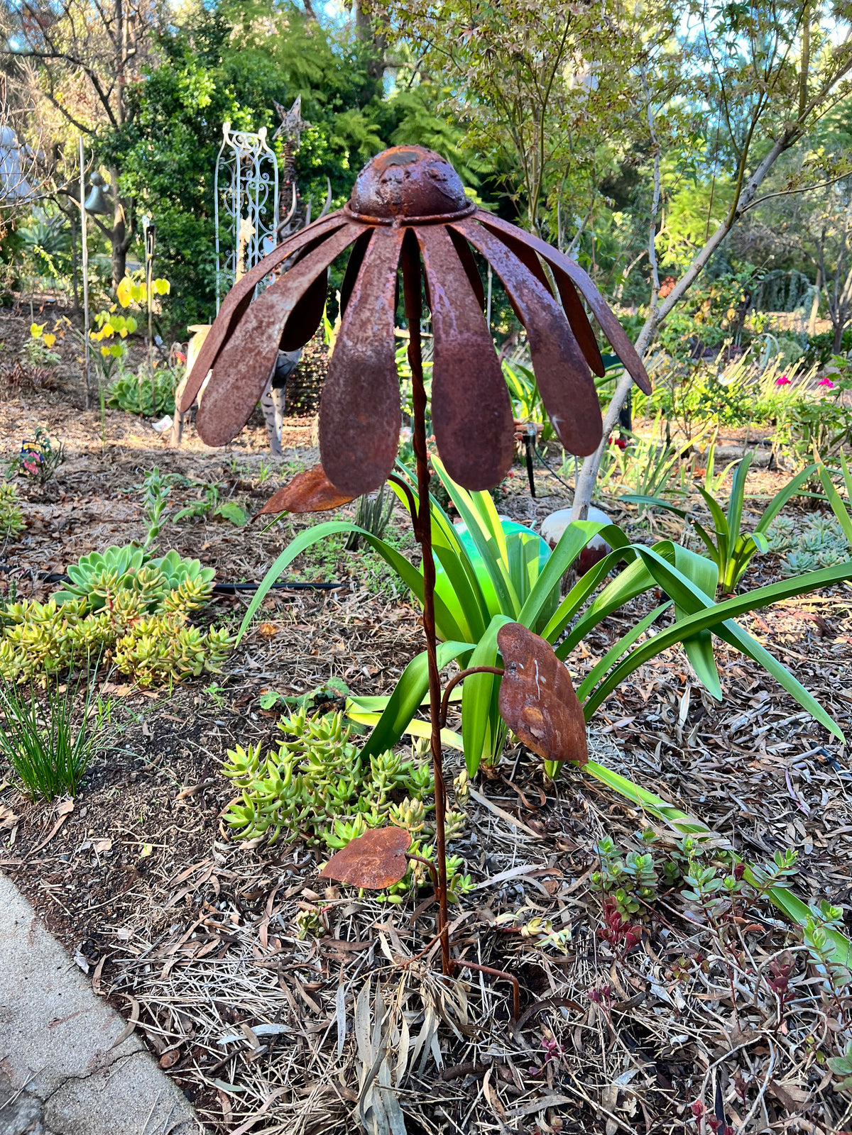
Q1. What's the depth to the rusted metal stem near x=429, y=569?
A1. 95.4 cm or so.

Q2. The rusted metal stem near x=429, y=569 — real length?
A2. Roughly 75.8 cm.

